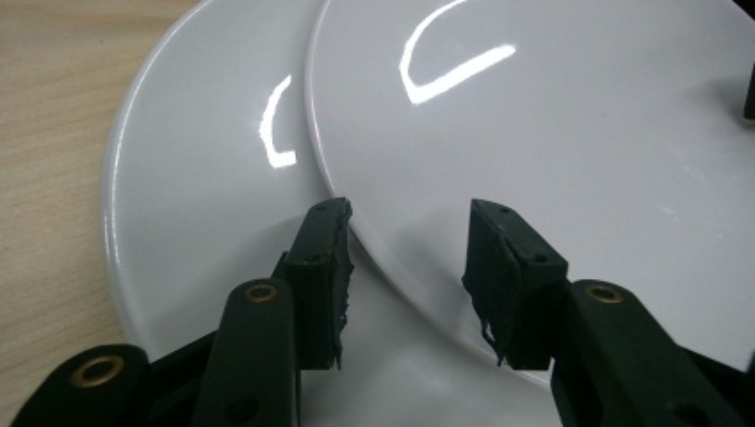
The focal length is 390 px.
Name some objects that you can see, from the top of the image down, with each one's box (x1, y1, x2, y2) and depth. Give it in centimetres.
- white plate: [306, 0, 755, 368], 16.4 cm
- white plate: [101, 0, 559, 427], 11.6 cm

